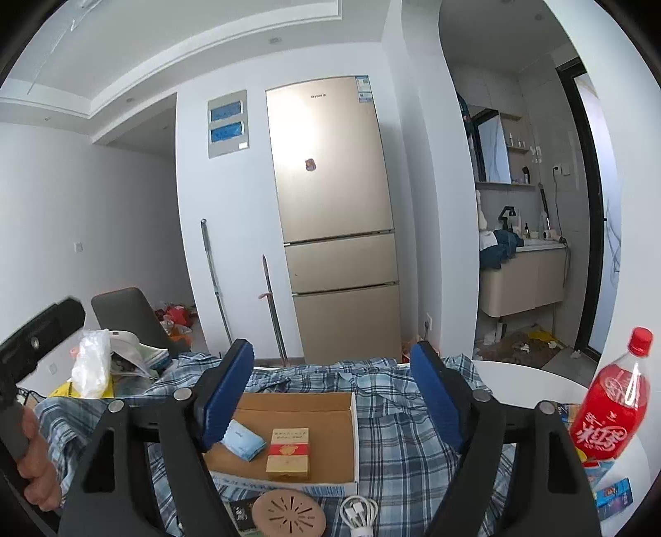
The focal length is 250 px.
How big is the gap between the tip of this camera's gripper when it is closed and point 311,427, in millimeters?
312

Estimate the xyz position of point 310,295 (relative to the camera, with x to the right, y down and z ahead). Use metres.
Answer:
(-0.094, 0.096, 1.227)

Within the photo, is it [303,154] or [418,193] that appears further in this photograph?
[418,193]

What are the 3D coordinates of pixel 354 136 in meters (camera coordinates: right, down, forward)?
(0.114, -0.647, 1.046)

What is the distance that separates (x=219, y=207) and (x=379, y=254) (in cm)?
119.3

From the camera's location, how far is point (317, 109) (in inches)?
40.21

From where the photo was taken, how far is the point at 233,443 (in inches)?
11.67

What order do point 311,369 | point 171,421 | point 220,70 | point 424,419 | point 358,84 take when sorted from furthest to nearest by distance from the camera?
point 220,70 > point 358,84 > point 311,369 > point 424,419 > point 171,421

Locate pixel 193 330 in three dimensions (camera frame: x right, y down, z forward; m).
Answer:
(-1.587, 0.640, 2.629)

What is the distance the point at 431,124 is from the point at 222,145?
54.94 inches

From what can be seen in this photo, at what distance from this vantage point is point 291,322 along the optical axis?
179.5 cm

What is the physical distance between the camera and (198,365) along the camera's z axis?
51.7 centimetres

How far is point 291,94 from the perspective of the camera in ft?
3.300

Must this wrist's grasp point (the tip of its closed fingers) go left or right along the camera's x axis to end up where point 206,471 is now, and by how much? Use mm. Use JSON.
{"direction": "left", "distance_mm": 31}

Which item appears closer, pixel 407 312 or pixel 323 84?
pixel 323 84

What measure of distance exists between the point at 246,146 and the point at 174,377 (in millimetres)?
1583

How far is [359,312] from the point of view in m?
1.231

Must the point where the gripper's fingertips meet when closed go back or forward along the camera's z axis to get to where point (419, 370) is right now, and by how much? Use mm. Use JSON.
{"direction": "back", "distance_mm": 35}

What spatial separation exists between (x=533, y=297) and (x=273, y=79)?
7.665 ft

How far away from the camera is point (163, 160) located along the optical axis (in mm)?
2812

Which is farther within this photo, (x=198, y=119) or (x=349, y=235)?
(x=198, y=119)

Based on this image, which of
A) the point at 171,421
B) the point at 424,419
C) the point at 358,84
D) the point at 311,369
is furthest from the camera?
the point at 358,84

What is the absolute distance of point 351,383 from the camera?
461 mm

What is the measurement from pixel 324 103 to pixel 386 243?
2.437ft

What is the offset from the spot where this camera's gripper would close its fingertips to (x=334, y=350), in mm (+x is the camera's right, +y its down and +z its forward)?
(24, 354, 1158)

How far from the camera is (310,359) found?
1308 mm

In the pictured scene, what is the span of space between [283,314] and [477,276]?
1.300m
